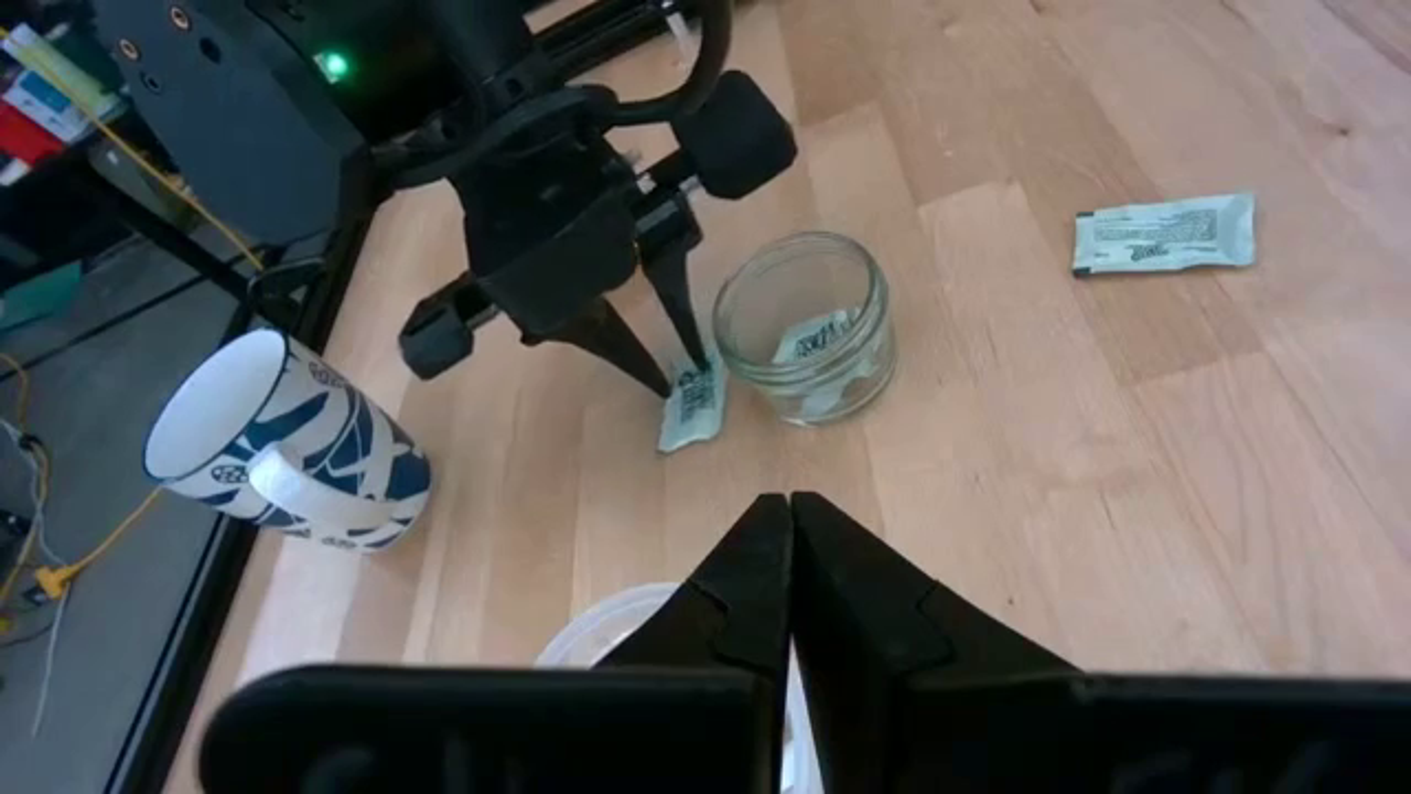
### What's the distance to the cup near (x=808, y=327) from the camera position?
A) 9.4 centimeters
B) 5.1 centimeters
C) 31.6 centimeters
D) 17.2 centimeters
C

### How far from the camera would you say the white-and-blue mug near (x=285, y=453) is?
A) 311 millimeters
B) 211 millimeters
A

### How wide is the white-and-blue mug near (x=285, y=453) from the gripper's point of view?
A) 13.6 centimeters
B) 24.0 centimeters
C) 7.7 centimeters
C

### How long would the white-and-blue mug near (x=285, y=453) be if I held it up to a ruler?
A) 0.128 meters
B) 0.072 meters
A

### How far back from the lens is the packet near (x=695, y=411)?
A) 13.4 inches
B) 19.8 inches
A

